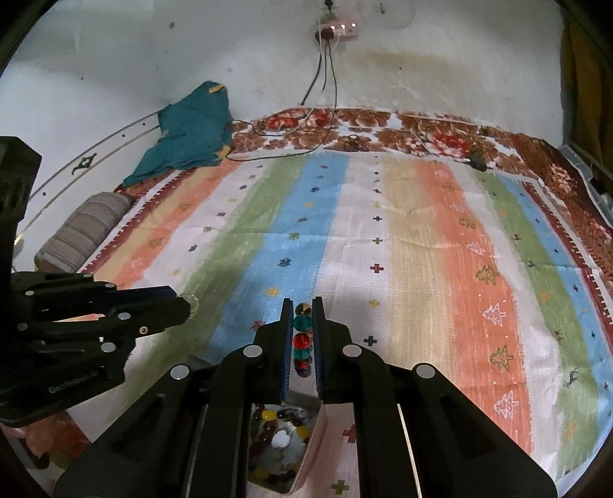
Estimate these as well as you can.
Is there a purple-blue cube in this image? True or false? false
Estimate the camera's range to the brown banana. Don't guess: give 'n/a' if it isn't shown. n/a
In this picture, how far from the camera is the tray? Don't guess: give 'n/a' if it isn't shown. 4.9 inches
